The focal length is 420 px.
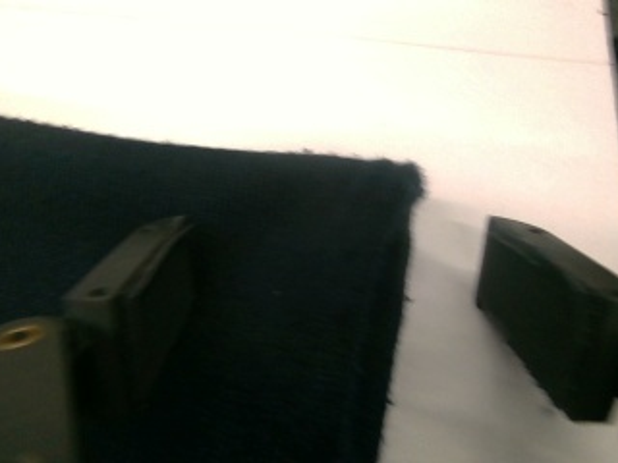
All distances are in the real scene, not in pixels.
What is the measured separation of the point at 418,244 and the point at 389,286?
0.020m

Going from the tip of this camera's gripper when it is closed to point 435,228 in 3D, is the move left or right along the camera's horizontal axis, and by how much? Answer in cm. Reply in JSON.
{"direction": "right", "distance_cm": 3.0}

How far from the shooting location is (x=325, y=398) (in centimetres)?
9.5

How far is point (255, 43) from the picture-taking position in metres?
0.157

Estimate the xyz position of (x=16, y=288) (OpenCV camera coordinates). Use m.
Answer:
(-0.092, 0.018, 0.129)

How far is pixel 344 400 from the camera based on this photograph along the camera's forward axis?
9.5 centimetres

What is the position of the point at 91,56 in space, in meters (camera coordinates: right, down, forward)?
(-0.084, -0.067, 0.159)

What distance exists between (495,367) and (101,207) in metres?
0.126

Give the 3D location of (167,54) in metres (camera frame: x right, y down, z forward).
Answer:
(-0.054, -0.067, 0.158)

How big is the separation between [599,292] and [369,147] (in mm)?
81

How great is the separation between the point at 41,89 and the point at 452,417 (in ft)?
0.568

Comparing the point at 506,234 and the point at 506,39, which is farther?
the point at 506,39

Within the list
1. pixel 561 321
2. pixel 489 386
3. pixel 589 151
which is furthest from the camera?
pixel 589 151

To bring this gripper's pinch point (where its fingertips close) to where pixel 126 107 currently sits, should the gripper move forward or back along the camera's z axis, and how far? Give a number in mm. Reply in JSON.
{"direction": "forward", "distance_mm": 31}

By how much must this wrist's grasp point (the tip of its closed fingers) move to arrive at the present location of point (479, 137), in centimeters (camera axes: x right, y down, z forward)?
(4.7, -3.6, 2.0)

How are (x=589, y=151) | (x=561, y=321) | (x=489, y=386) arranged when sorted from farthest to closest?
(x=589, y=151), (x=489, y=386), (x=561, y=321)

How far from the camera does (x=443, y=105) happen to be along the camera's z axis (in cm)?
13.9

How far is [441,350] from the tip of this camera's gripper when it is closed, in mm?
38

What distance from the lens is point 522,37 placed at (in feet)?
0.491

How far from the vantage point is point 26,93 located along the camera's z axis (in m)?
0.150

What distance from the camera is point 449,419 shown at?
10.4 centimetres

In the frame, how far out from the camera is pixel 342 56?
0.151 meters

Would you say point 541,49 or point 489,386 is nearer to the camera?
point 489,386

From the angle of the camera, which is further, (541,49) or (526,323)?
(541,49)

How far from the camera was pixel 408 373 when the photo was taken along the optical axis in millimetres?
110

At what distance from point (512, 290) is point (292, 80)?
0.339 feet

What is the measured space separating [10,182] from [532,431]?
17.7cm
